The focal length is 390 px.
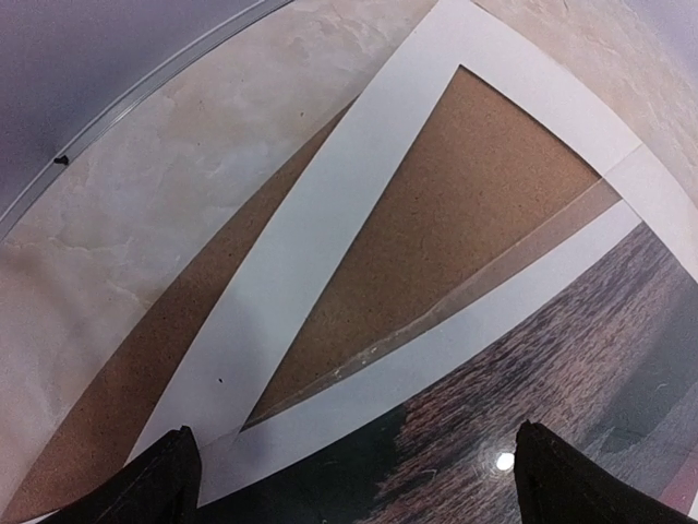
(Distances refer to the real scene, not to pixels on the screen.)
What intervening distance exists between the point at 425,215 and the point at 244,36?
4.00 inches

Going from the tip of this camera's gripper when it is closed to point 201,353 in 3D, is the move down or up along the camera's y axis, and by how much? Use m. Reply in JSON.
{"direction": "up", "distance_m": 0.025}

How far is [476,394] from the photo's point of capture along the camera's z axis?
117 millimetres

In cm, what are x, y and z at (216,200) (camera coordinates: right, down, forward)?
(-4.3, -2.0, 11.8)

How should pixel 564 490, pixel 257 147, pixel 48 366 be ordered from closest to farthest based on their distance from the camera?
1. pixel 564 490
2. pixel 48 366
3. pixel 257 147

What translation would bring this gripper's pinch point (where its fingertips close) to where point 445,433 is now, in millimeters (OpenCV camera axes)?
(29, 4, 18)

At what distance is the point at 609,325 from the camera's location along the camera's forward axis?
0.449 feet

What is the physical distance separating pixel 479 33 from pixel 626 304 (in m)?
0.145

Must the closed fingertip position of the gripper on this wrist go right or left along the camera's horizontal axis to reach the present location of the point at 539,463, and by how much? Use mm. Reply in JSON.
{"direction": "right", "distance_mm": 45}

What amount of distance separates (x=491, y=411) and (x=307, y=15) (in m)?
0.171

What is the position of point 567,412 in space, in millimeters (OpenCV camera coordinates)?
(83, 57, 124)

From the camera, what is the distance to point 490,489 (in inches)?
4.38

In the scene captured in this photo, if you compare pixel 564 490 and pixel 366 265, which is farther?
pixel 366 265

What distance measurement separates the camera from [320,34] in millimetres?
141

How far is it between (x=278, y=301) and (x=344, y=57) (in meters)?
0.100

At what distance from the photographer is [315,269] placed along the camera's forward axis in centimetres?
11.6

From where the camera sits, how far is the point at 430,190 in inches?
5.12

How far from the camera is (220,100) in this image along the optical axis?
4.93 inches

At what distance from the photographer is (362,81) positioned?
13.9 centimetres

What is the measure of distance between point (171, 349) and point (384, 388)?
0.064m

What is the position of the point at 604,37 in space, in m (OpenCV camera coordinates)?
(0.178, -0.157, 0.196)

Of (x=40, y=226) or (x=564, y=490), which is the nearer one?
(x=564, y=490)

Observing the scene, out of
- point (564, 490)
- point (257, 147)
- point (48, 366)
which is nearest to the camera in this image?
point (564, 490)

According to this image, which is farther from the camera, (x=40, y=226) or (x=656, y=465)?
(x=656, y=465)

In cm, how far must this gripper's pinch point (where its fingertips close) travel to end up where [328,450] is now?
1.4

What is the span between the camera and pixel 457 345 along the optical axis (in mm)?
119

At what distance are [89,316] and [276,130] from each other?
87mm
